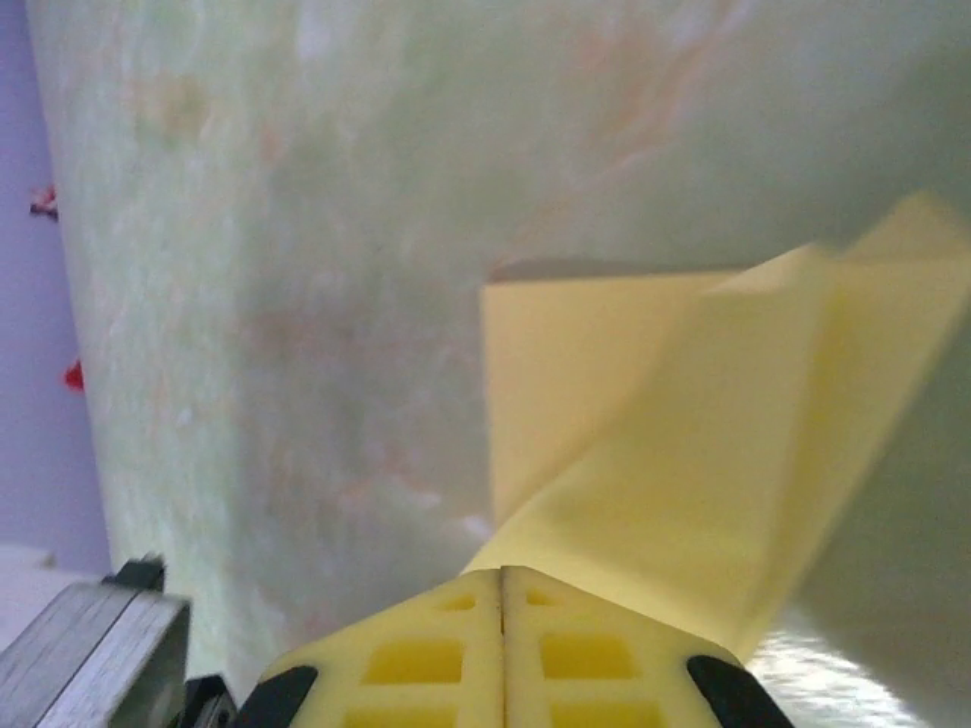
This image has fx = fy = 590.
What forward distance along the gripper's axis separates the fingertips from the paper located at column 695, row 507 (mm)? That'd be 11 millimeters.
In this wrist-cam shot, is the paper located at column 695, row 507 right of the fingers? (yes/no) yes
